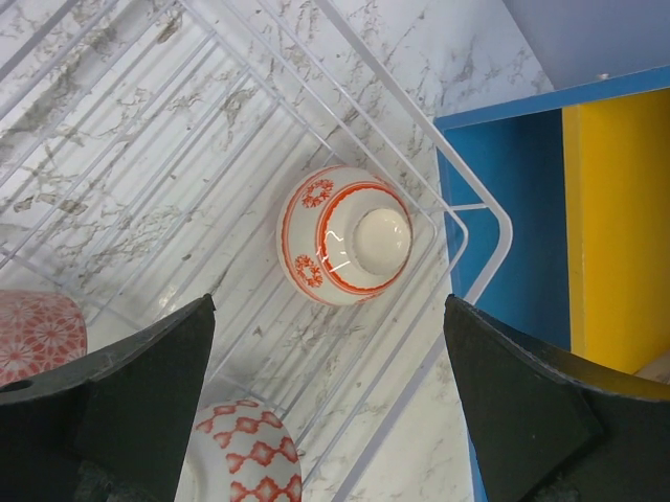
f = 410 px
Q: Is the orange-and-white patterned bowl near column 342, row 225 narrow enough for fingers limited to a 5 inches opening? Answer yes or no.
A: yes
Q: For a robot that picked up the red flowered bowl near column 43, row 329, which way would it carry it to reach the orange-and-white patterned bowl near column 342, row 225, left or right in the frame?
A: right
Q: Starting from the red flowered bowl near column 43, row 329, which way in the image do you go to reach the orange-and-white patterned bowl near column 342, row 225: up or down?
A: up
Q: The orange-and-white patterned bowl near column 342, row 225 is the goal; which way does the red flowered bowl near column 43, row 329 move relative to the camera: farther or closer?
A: farther
